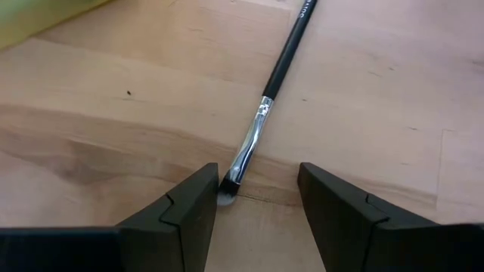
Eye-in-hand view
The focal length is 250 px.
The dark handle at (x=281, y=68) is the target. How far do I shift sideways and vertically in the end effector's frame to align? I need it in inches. right: 0.3, then up: 1.7
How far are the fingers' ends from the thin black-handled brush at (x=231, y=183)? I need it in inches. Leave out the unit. 0.6
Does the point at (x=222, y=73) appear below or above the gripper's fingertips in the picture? above
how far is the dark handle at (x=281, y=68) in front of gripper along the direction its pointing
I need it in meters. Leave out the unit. 0.025
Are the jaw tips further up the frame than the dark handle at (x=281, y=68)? no
